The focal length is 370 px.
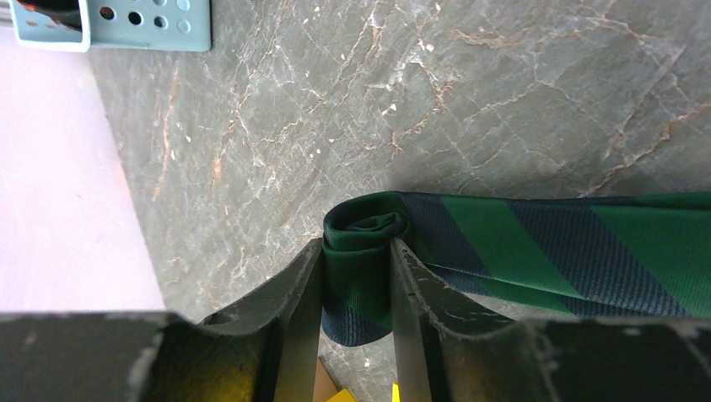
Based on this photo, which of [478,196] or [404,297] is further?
[478,196]

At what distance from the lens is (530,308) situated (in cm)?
14.5

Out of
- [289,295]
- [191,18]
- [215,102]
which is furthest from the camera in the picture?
[215,102]

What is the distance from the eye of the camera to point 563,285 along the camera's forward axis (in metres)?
0.12

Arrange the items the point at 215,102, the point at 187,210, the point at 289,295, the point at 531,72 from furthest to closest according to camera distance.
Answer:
the point at 187,210
the point at 215,102
the point at 531,72
the point at 289,295

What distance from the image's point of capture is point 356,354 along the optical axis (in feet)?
0.75

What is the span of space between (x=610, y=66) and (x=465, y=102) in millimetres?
51

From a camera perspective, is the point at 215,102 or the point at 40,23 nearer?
the point at 215,102

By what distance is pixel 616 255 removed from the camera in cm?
11.0

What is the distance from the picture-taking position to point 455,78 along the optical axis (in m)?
0.15

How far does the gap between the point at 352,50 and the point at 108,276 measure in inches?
20.94

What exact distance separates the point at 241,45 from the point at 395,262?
20.9cm

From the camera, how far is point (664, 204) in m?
0.11

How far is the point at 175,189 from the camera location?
386 millimetres

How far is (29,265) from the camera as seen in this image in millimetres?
480

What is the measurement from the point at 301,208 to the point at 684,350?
21.8 centimetres

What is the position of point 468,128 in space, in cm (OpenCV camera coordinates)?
(4.7, -3.0, 15.1)

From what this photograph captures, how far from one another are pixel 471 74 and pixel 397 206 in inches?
2.49

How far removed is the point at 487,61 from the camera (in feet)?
0.46

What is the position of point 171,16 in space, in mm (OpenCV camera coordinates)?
(-127, -128, 253)

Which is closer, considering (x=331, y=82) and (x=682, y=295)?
(x=682, y=295)

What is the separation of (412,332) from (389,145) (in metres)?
0.12

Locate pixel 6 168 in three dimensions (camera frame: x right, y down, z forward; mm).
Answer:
(-470, -44, 495)
